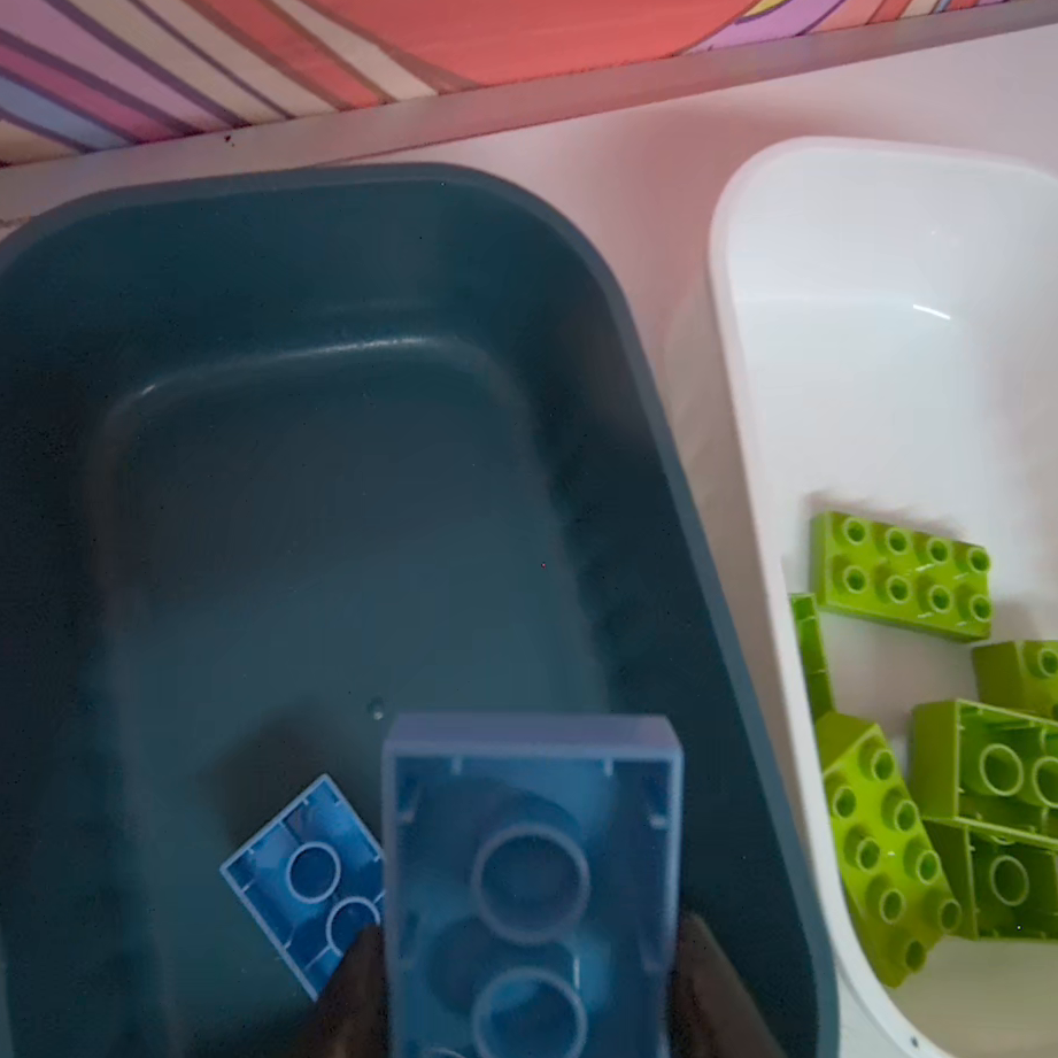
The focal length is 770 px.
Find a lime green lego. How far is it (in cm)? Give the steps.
Pixel: (895, 577)
Edge pixels: (812, 556), (991, 597)
Span in pixels = √((991 − 812)² + (597 − 556)²) = 184 px
Actual span ≈ 6.4 cm
Distance = focal length × actual span ÷ span in pixels = 770 × 6.4 ÷ 184 = 26.8 cm
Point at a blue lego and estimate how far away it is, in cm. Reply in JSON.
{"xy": [306, 873], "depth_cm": 19.0}
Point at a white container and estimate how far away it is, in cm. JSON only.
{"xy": [957, 385], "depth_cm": 30.4}
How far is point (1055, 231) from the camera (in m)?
0.268
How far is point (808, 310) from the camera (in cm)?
29.5
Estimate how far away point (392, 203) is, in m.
0.208
